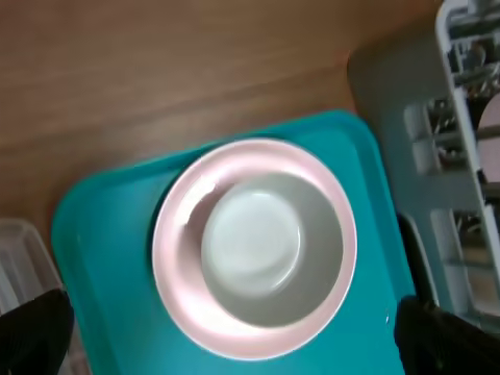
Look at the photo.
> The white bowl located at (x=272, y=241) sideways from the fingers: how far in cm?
3.4 cm right
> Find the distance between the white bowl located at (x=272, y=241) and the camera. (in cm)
Approximately 31.2 cm
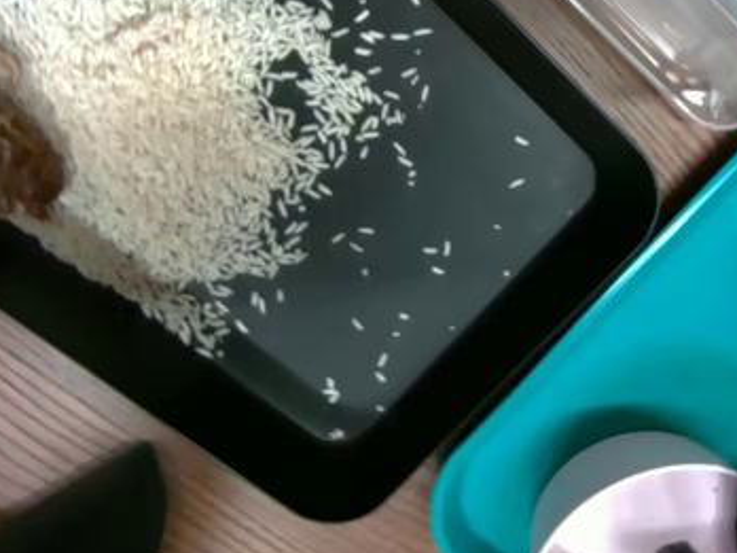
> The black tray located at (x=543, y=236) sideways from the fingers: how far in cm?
3.7 cm right
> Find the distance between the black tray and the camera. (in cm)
Approximately 28.4 cm
